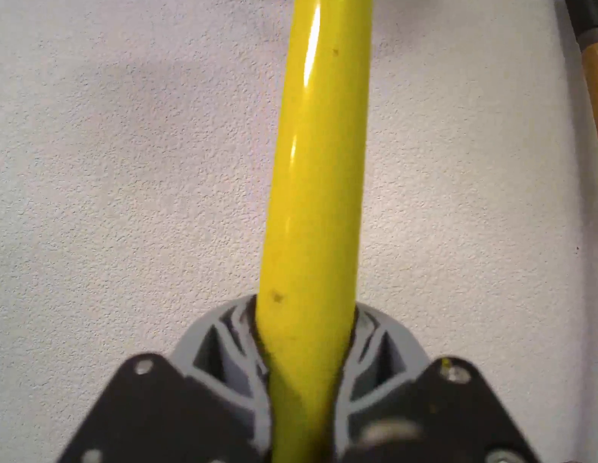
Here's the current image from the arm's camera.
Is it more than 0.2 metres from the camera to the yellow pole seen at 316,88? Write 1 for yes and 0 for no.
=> 0
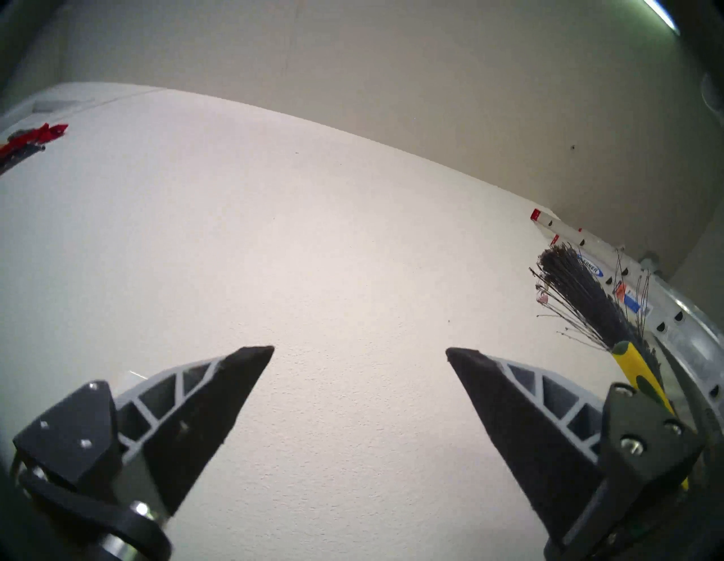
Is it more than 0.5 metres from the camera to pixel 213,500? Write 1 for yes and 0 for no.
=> 0
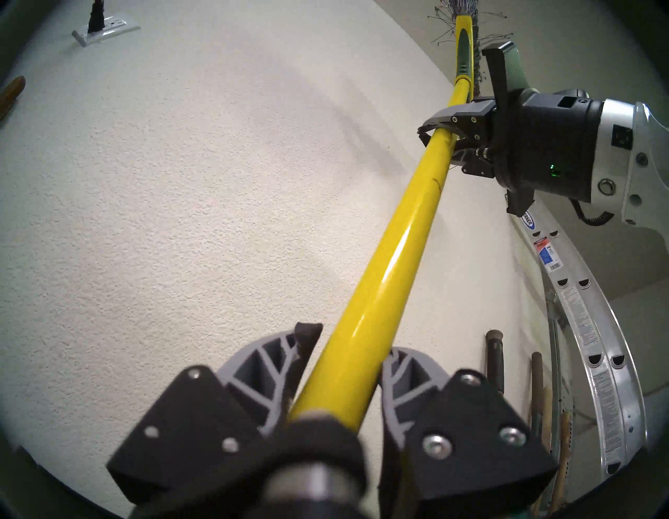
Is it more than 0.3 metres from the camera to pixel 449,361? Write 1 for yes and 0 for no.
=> 1
